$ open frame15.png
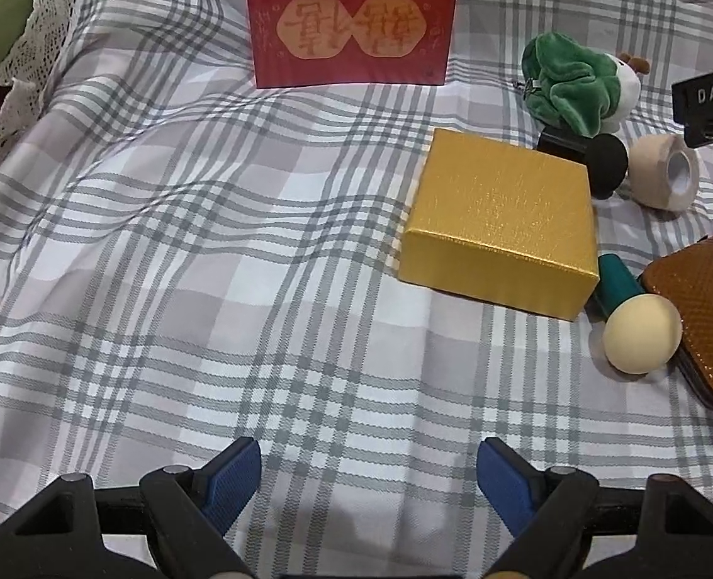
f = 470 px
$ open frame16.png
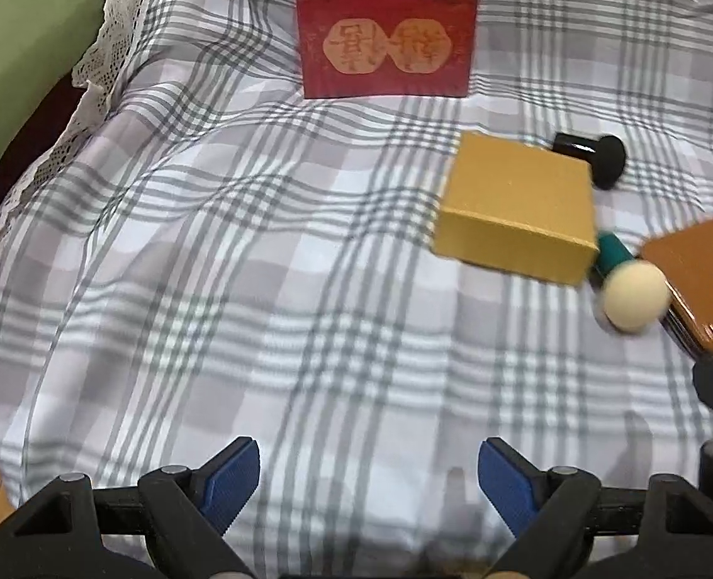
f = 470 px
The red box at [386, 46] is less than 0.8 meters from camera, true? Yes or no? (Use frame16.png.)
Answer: yes
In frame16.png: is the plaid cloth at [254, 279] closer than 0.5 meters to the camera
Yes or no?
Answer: yes
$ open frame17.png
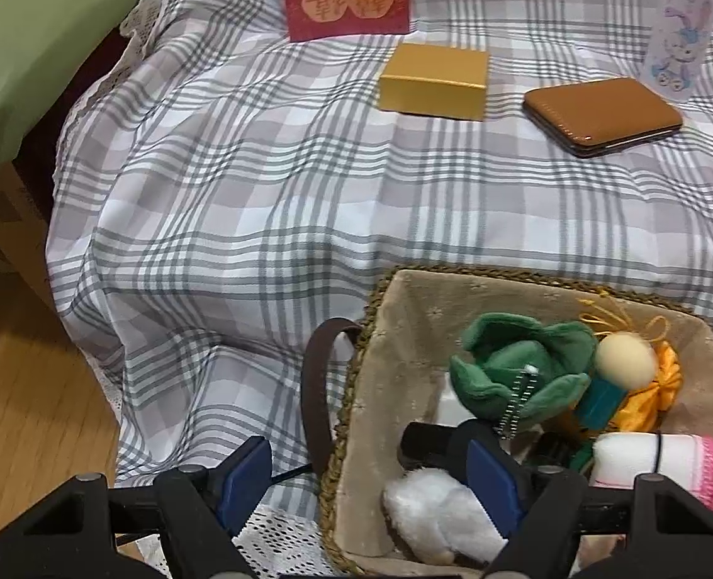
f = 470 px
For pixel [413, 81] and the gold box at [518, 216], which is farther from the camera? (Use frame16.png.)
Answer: pixel [413, 81]
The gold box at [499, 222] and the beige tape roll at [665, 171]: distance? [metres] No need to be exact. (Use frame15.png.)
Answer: 0.12 meters
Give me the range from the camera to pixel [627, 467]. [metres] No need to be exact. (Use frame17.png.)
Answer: 0.20 meters
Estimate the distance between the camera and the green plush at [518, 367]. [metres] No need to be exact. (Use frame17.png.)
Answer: 0.23 meters
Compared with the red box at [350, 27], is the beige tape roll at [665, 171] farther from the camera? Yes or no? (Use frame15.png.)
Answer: no
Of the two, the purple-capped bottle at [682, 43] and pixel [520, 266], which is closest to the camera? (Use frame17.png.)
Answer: pixel [520, 266]
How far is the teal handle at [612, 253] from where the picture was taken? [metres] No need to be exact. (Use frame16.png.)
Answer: 0.23 meters
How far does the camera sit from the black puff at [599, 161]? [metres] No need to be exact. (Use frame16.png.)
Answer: 0.29 meters
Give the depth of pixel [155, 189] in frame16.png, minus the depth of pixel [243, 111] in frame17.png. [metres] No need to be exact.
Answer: -0.10 meters
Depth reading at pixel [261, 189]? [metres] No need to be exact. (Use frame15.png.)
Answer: 0.25 meters
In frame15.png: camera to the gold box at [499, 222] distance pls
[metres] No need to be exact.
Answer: 0.20 meters
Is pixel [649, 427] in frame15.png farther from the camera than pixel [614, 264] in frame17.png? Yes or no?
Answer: no
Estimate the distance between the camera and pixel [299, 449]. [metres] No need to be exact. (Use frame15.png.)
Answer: 0.17 meters
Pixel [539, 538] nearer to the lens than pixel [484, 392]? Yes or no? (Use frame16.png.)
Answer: yes
